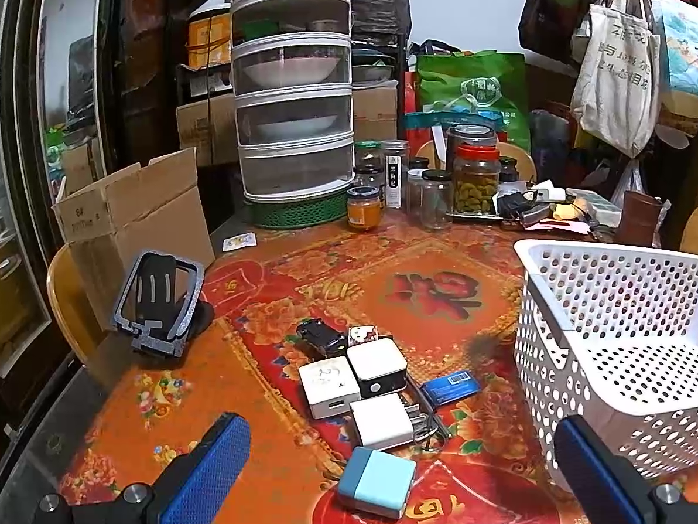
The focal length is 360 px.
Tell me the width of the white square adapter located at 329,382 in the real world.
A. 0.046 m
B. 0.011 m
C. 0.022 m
A
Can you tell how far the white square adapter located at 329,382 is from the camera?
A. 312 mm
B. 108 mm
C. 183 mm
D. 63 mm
A
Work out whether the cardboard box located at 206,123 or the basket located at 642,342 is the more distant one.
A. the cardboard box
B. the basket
A
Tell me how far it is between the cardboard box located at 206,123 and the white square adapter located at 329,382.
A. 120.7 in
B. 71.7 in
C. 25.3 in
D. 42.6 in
D
